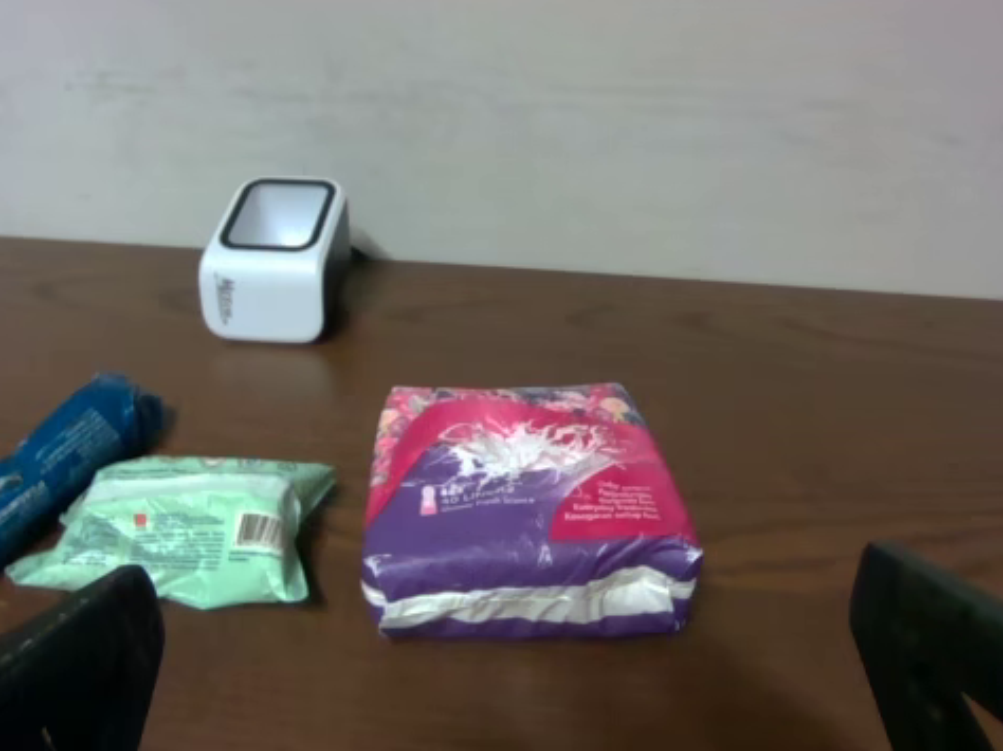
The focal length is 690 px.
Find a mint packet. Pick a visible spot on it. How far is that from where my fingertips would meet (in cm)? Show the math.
Where the fingertips would meet: at (489, 619), depth ≈ 9.5 cm
Mint packet: at (189, 517), depth ≈ 30.0 cm
Forward = object depth - fingertip depth = 30.0 - 9.5 = 20.5 cm
Right of the fingertips ≈ -13.2 cm
Down from the fingertips ≈ 3.1 cm
Distance = √(forward² + right² + down²) = √(20.5² + (-13.2)² + 3.1²) = 24.6 cm
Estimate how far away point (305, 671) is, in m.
0.274
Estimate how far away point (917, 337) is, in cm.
53.2
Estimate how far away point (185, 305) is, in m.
0.552
